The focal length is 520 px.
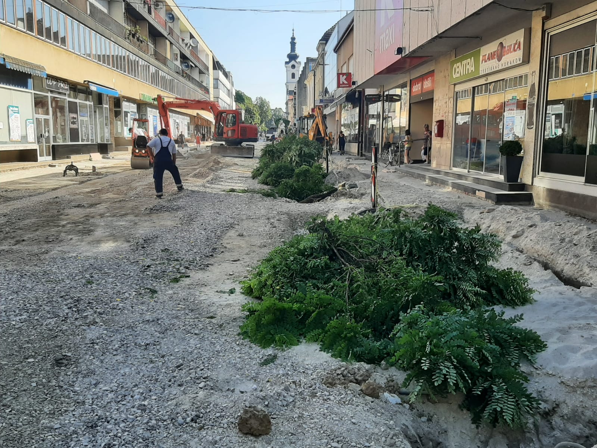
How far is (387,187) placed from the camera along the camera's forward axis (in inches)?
567

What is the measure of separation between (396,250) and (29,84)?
23423 mm

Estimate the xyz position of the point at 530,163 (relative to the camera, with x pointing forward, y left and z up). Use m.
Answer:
(11.34, -5.01, 1.31)

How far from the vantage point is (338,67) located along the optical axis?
47.1 metres

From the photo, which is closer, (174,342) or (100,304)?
(174,342)

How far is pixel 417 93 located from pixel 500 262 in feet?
51.2

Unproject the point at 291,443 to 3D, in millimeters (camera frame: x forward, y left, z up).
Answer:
(3072, 38, -1286)

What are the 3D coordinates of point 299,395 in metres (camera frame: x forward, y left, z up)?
(3.61, -0.01, -1.18)

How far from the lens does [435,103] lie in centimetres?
1867

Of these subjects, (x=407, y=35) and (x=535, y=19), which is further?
(x=407, y=35)

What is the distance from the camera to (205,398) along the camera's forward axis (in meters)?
3.50

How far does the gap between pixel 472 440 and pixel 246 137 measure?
33205mm

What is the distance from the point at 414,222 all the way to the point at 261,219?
5.20 m

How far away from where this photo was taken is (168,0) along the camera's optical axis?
2141 inches

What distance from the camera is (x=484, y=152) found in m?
14.6

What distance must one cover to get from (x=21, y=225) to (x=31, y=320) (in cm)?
580

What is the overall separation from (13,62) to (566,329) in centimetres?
2291

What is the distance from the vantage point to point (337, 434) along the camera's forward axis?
10.3 feet

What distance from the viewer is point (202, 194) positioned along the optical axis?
1399 centimetres

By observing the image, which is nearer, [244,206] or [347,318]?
[347,318]

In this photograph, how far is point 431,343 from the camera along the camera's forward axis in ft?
12.4

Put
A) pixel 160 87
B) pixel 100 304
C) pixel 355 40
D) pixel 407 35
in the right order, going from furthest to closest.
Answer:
pixel 160 87
pixel 355 40
pixel 407 35
pixel 100 304

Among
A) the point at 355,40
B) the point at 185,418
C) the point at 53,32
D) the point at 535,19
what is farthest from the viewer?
the point at 355,40
